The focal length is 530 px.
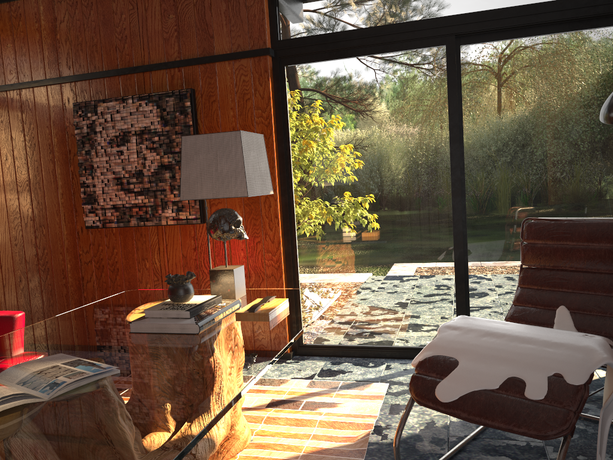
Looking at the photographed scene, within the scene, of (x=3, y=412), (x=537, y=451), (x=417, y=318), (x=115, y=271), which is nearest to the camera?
(x=3, y=412)

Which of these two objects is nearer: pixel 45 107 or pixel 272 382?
pixel 272 382

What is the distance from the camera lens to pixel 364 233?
10.9 ft

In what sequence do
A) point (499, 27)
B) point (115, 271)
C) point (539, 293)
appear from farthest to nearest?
point (115, 271) → point (499, 27) → point (539, 293)

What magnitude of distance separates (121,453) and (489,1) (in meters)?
2.94

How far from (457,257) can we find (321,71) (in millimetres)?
1407

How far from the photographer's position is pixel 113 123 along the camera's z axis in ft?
11.6

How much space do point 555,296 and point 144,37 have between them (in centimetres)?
292

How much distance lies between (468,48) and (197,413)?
2664 mm

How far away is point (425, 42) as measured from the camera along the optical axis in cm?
309

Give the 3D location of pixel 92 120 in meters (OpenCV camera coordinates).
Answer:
(-1.45, -0.74, 3.60)

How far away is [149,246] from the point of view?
3656 mm

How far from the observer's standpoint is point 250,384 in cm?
137

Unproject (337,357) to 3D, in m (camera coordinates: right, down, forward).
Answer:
(0.20, 0.82, 3.42)

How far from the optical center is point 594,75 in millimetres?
2917

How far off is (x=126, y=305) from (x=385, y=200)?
1.64 m

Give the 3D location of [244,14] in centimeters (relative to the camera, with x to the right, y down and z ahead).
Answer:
(-38, -134, 330)

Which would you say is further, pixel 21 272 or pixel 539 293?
pixel 21 272

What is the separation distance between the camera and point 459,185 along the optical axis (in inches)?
123

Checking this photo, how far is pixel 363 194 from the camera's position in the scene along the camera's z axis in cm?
329

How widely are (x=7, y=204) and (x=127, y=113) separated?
1.27 m

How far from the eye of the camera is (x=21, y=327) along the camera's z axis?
2.30m

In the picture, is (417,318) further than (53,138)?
No
